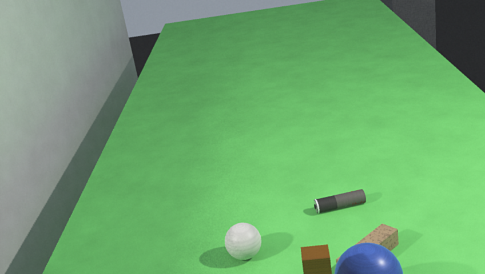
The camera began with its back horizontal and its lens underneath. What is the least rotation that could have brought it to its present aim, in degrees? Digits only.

67

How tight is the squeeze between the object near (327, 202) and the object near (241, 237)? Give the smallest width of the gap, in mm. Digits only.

96

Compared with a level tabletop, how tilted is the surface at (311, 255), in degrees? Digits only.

1

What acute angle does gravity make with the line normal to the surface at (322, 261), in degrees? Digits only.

89

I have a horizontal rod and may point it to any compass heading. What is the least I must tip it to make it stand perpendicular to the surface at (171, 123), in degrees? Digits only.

90

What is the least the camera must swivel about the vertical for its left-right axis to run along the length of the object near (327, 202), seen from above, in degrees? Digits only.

10

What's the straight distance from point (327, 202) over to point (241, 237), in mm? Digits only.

141

